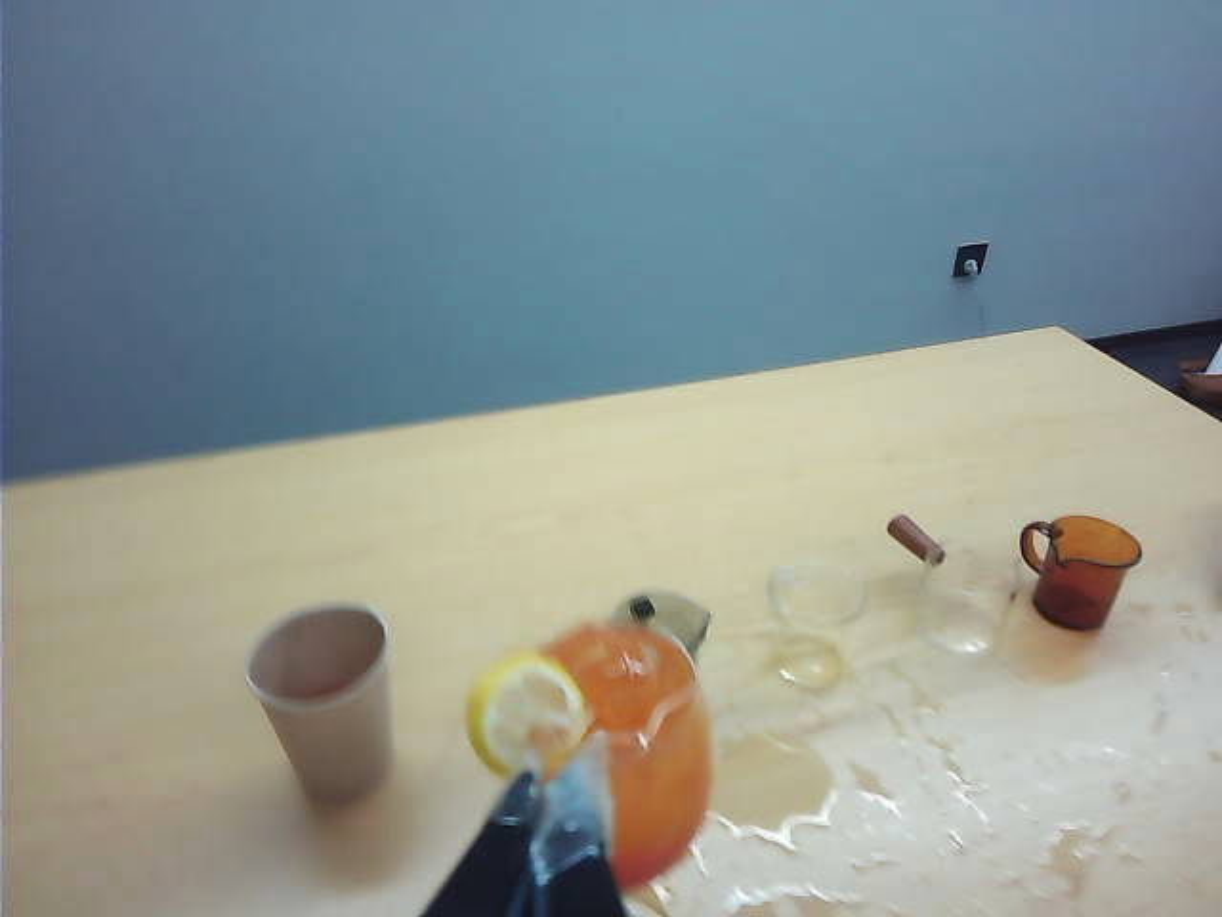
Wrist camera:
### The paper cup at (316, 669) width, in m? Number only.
0.064

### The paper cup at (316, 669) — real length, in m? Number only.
0.105

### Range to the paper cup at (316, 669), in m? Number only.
0.501

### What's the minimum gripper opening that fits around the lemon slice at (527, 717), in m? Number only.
0.041

